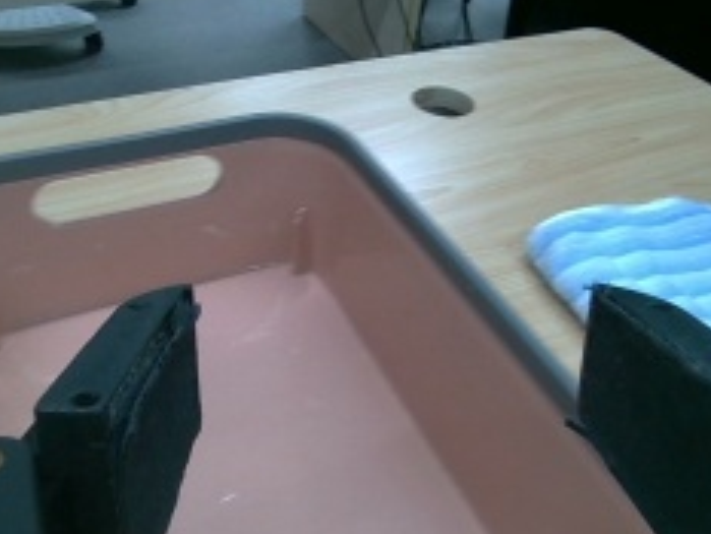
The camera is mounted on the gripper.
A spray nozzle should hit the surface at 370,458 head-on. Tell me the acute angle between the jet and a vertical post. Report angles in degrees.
1
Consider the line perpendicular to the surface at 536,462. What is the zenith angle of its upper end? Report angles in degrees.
87
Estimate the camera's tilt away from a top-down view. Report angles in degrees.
49
